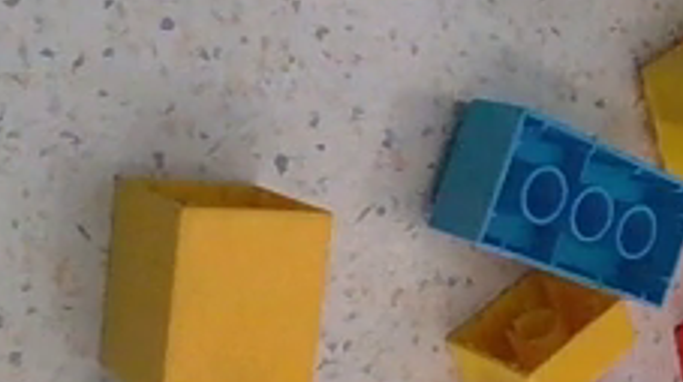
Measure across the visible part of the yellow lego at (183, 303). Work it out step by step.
Real span: about 4.2 cm
Endpoints: (106, 297), (319, 316)
Apparent span = sqrt((319 - 106)^2 + (316 - 297)^2) = 214 px
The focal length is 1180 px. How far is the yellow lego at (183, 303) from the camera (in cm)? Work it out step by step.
Depth = focal length * real span / apparent span = 1180 * 4.2 / 214 = 23.2 cm
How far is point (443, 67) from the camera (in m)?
0.266
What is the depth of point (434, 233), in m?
0.276
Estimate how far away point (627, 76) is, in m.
0.296
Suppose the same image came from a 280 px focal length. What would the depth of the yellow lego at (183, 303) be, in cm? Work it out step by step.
Depth = focal length * real span / apparent span = 280 * 4.2 / 214 = 5.5 cm
